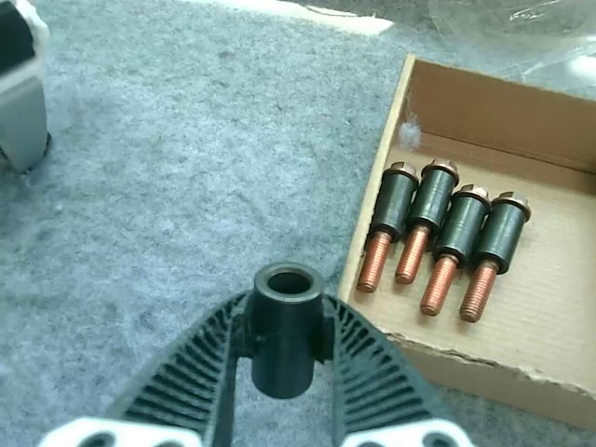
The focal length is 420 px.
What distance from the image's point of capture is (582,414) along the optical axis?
16.0 cm

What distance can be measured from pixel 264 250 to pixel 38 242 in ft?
0.363

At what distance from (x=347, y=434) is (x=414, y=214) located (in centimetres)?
14.8

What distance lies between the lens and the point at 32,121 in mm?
199

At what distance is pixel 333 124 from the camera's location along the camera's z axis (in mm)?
265

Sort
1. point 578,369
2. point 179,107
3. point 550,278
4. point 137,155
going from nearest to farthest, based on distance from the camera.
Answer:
point 578,369 → point 550,278 → point 137,155 → point 179,107

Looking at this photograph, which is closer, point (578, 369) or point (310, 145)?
point (578, 369)

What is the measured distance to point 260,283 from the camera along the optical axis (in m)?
0.112

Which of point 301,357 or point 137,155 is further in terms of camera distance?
point 137,155

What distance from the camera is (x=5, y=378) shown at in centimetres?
17.3

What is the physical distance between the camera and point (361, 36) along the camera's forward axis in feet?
1.041

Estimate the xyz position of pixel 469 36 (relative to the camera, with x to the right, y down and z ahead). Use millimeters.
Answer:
(123, -144, 323)

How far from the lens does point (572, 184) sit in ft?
0.812

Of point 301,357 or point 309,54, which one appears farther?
point 309,54

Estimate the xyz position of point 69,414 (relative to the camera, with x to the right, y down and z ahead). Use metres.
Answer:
(-0.096, 0.076, 0.168)

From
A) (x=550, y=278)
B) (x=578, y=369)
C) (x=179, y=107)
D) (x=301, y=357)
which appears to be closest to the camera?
(x=301, y=357)

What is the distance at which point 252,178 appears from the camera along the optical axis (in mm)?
238

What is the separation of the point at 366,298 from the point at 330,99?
141 mm

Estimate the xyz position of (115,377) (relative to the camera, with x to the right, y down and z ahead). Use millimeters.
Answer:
(-81, 64, 177)

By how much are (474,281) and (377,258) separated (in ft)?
0.154

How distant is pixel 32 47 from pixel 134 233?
0.303 feet

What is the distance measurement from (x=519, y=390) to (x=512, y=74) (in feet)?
0.742

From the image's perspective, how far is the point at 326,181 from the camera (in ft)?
0.788
